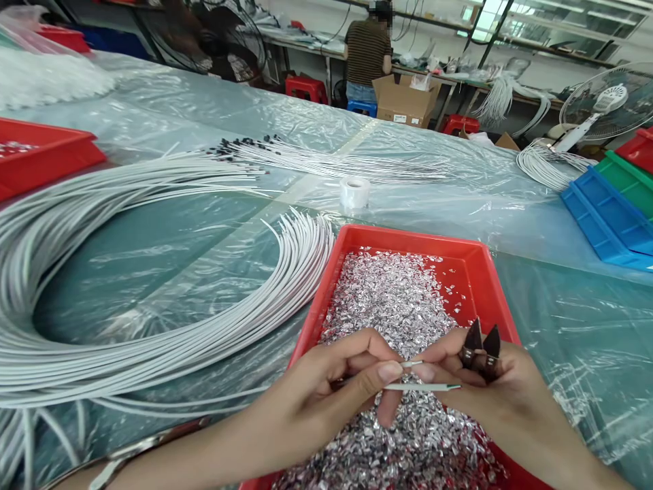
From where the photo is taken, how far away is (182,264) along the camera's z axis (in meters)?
0.387

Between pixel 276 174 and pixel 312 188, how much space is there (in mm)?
109

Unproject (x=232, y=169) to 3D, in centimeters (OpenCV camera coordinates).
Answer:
(-19.4, -21.8, 54.9)

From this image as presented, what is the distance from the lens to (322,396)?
5.42 inches

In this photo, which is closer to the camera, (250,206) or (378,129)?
(250,206)

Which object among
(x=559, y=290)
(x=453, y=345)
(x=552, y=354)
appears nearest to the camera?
(x=453, y=345)

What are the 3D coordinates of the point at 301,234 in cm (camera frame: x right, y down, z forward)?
(-3.9, -2.3, 39.6)

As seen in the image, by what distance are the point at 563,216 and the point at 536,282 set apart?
0.336 meters

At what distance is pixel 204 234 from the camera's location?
427mm

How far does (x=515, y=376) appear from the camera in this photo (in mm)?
105

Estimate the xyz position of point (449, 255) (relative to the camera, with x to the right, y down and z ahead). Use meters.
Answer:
(0.223, 0.026, 0.351)

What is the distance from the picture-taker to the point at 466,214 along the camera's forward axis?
17.15 inches

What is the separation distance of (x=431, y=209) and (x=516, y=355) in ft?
1.365

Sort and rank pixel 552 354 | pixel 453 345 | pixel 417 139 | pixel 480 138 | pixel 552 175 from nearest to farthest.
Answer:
pixel 453 345 < pixel 552 354 < pixel 552 175 < pixel 417 139 < pixel 480 138

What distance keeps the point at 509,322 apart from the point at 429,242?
0.619 feet

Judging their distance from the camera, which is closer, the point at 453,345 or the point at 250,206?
the point at 453,345

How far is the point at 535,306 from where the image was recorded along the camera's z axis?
271 mm

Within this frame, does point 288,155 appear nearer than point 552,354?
No

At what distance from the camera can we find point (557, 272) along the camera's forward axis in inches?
12.22

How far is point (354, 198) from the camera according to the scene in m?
0.457

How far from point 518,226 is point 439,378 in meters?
0.511

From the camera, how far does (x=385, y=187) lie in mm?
515

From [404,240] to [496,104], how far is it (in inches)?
92.28
